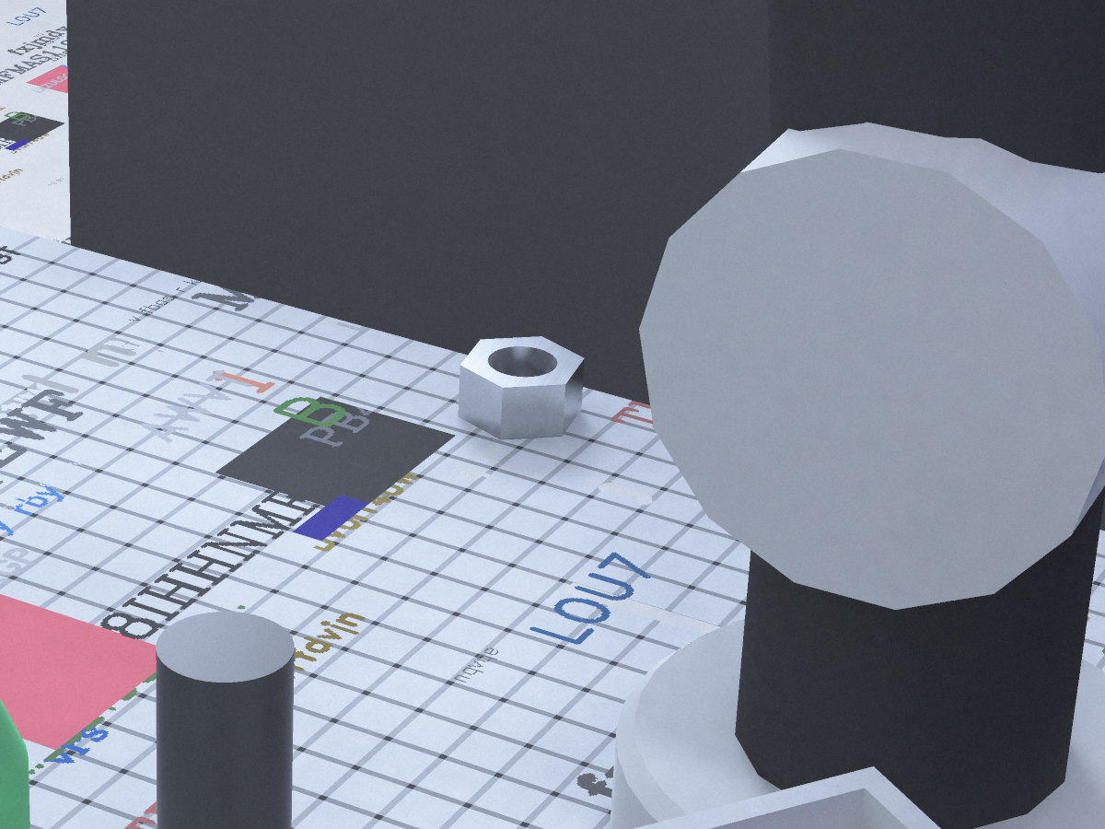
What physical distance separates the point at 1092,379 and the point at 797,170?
0.231 ft

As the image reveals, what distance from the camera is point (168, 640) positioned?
2.334 feet

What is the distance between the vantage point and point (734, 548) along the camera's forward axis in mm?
912

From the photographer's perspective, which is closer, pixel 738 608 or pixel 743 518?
pixel 743 518

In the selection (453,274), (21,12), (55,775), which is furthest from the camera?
(21,12)

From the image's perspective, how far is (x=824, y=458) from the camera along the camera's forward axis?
679mm

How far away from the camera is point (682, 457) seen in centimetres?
69.3

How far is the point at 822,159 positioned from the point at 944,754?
0.475ft

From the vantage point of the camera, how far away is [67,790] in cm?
79.0

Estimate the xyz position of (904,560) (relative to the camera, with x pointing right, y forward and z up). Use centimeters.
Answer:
(7.2, 68.0, -3.0)

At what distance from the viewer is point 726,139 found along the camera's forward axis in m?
1.136

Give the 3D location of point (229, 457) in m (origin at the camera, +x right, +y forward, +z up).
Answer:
(-0.091, 0.945, -0.012)

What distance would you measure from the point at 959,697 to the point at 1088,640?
17.1 centimetres

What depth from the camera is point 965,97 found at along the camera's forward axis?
25.77 inches

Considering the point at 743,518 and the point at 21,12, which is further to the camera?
the point at 21,12

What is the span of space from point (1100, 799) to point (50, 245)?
453 mm

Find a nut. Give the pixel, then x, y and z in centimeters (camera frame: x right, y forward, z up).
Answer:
[520, 388], at (-0.9, 95.6, 0.8)

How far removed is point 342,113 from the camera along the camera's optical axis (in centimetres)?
120.7
